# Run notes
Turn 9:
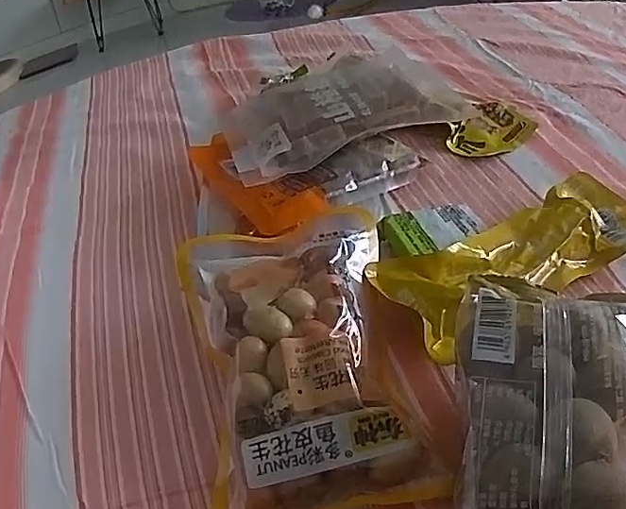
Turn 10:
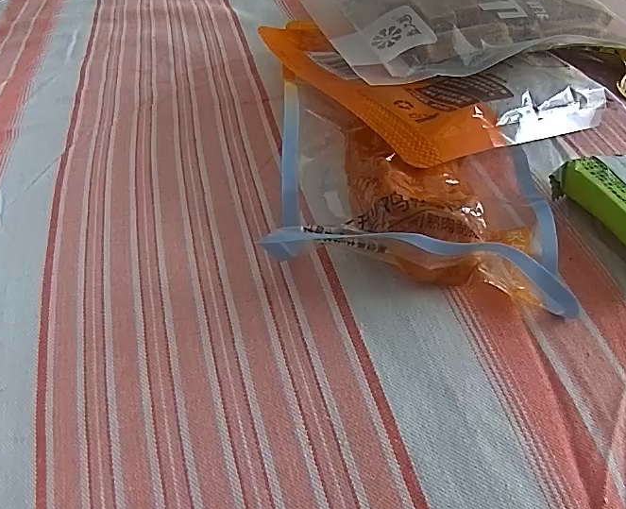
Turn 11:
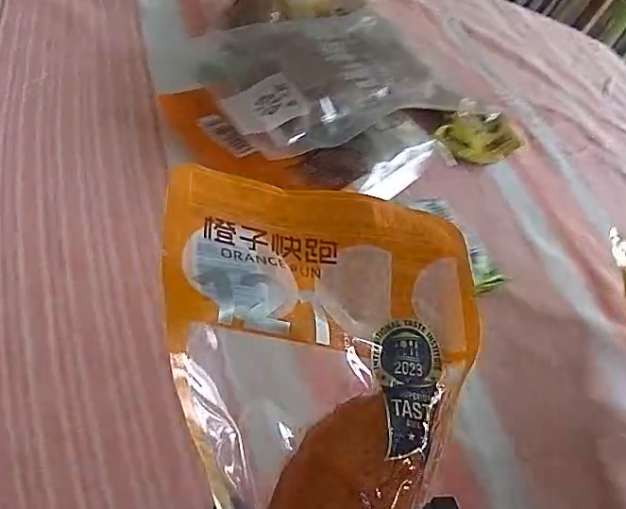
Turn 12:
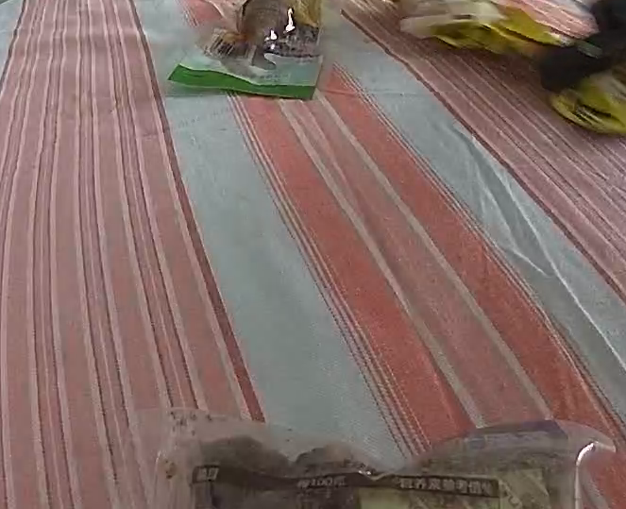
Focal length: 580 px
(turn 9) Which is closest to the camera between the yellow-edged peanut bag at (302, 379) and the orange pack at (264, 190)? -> the yellow-edged peanut bag
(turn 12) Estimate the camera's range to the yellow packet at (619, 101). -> 22 cm
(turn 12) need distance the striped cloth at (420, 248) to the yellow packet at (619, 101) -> 13 cm
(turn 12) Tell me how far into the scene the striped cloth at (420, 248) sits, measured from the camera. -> 17 cm
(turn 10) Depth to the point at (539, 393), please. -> 13 cm
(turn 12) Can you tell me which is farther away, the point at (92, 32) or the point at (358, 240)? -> the point at (92, 32)
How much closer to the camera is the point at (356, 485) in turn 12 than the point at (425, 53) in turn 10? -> 11 cm
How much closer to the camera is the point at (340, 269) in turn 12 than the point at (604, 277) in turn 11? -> 16 cm
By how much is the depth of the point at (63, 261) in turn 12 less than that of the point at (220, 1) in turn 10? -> 16 cm
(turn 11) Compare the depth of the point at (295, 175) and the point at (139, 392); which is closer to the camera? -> the point at (139, 392)
